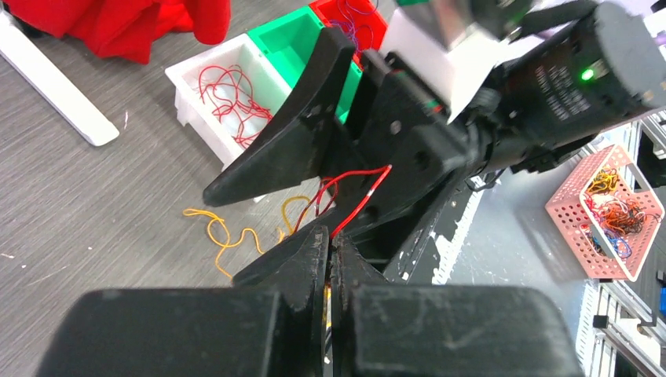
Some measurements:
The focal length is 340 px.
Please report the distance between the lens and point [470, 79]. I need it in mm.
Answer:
144mm
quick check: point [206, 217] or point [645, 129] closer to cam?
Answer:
Point [206, 217]
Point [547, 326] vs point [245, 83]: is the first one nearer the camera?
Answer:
Yes
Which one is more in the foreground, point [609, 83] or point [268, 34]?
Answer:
Point [609, 83]
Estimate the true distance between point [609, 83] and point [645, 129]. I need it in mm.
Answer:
1363mm
